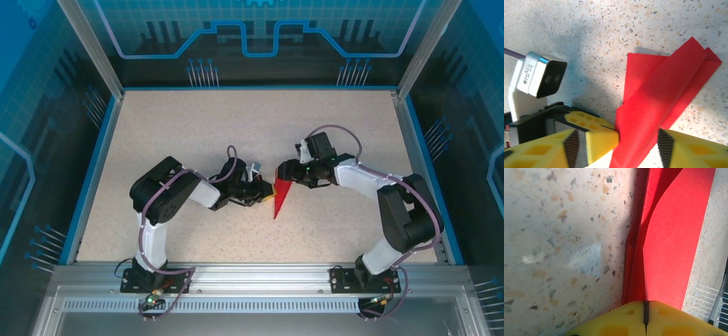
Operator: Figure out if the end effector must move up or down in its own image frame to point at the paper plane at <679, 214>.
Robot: Up.
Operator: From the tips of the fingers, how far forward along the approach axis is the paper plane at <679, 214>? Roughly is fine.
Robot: 43 millimetres.
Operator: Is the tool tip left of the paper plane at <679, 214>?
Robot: Yes.
